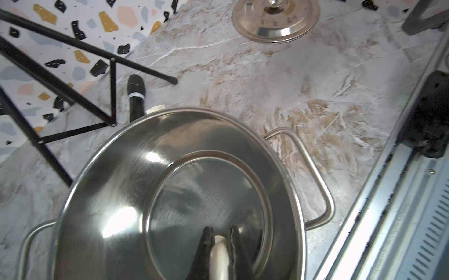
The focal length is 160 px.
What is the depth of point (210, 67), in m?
0.453
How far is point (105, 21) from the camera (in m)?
0.456
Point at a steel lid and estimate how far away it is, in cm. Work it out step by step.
Pixel: (267, 20)
Edges: (232, 21), (316, 21)
Size in the image = 316 - 232 = 84 px
Physical size ≈ 25.2 cm
Depth = focal length × physical size / size in the image = 160 × 25.2 / 84 = 48.0 cm
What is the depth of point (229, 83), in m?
0.425
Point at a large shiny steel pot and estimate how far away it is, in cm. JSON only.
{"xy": [134, 235], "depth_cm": 28.2}
